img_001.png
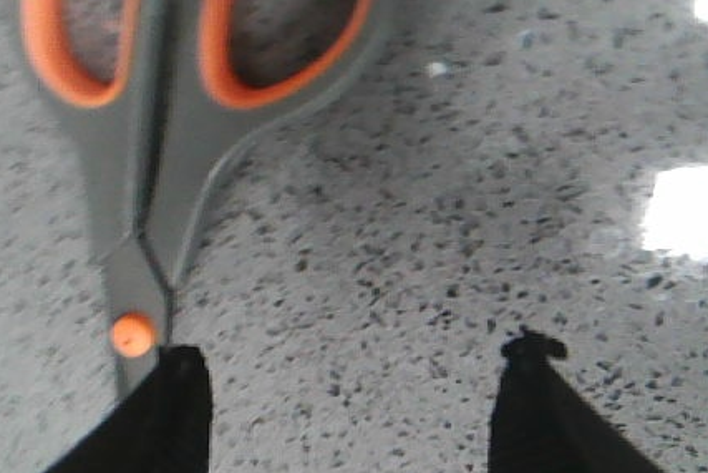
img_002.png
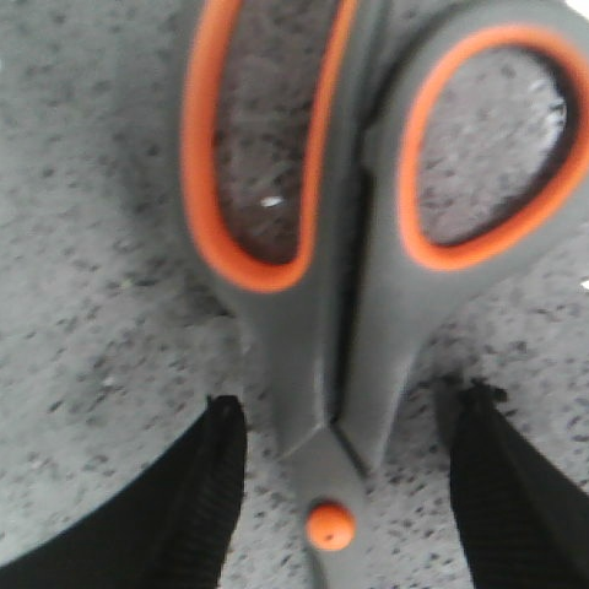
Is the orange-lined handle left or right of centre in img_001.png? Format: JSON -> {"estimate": "left"}
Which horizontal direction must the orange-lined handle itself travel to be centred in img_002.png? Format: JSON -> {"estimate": "left"}
